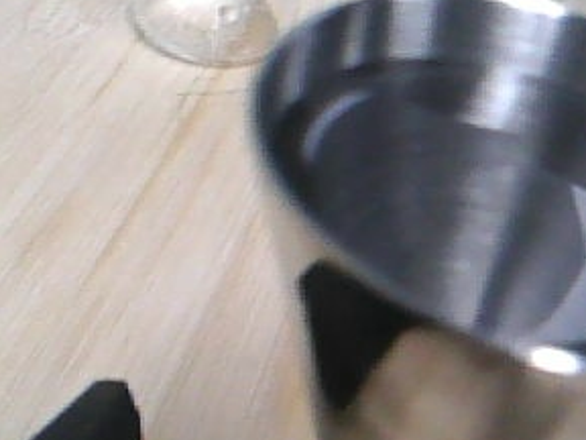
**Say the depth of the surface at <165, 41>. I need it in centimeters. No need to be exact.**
28 cm.

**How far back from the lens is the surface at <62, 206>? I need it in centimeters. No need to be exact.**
23 cm.

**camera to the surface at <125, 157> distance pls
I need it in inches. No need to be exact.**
10 in.

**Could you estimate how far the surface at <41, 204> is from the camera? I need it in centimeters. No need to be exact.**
23 cm.

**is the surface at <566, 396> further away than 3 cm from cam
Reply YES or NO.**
YES.

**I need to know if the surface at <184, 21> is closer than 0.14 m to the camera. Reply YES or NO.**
NO.

